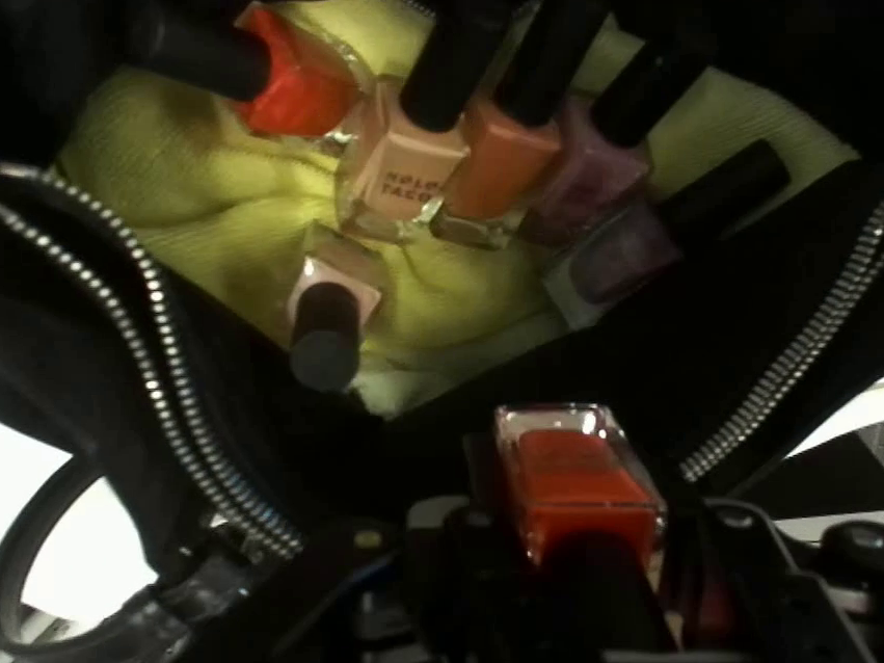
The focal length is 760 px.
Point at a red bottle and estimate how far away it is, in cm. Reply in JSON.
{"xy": [573, 468], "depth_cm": 14.1}
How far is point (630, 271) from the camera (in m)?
0.237
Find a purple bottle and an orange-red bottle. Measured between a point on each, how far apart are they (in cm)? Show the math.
Purple bottle: pixel (638, 250), depth ≈ 23.5 cm
Orange-red bottle: pixel (301, 88), depth ≈ 20.7 cm
Offset across the image ≈ 10.7 cm
Depth offset = 23.5 − 20.7 = 2.8 cm
Straight-line distance = √(offset across the image² + depth offset²) = √(10.7² + 2.8²) = 11.1 cm
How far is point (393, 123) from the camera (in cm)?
21.1
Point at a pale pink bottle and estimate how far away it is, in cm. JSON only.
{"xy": [333, 291], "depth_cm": 21.5}
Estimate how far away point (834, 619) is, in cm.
9.4
